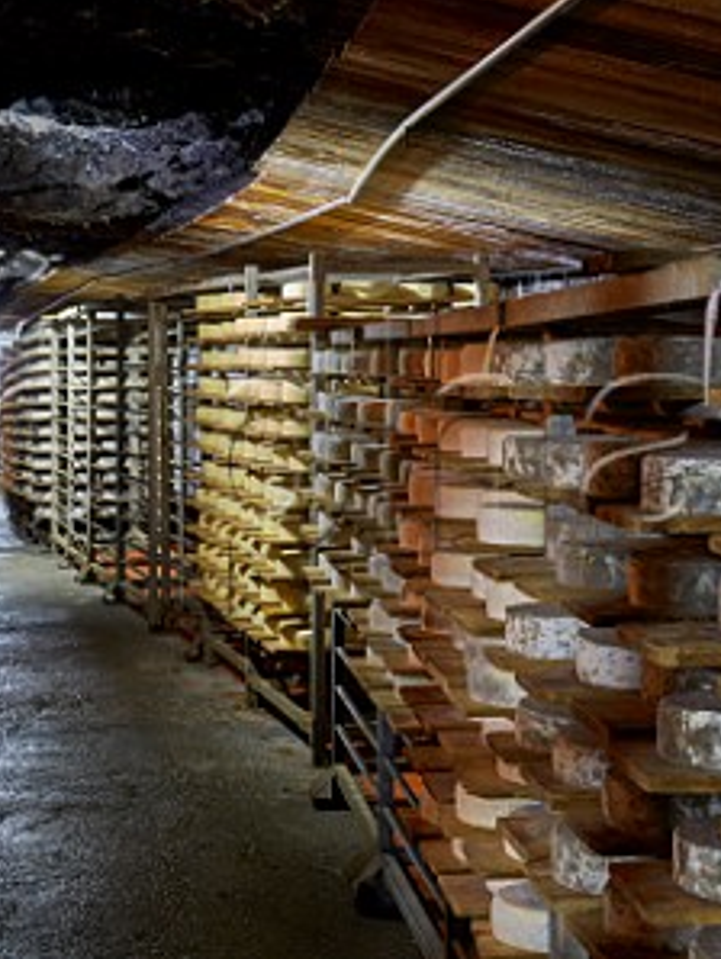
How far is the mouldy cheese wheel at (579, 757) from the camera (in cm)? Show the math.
Endpoints: (576, 722), (576, 791)
Real size ≈ 15.1 cm
Size in the image = 791 − 722 = 69 px
Focal length ≈ 1450 px
Distance = focal length × real size ÷ size in the image = 1450 × 15.1 ÷ 69 = 317.3 cm
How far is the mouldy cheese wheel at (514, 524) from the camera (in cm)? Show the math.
Endpoints: (475, 524), (545, 524)
Real size ≈ 19.4 cm
Size in the image = 545 − 475 = 70 px
Distance = focal length × real size ÷ size in the image = 1450 × 19.4 ÷ 70 = 401.9 cm
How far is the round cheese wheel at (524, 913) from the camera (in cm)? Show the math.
Endpoints: (521, 880), (522, 951)
Real size ≈ 17.3 cm
Size in the image = √((522 − 521)² + (951 − 880)²) = 71 px
Distance = focal length × real size ÷ size in the image = 1450 × 17.3 ÷ 71 = 353.3 cm
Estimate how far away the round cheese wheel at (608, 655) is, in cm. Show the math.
Endpoints: (573, 661), (642, 661)
Real size ≈ 15.0 cm
Size in the image = 642 − 573 = 69 px
Distance = focal length × real size ÷ size in the image = 1450 × 15.0 ÷ 69 = 315.2 cm
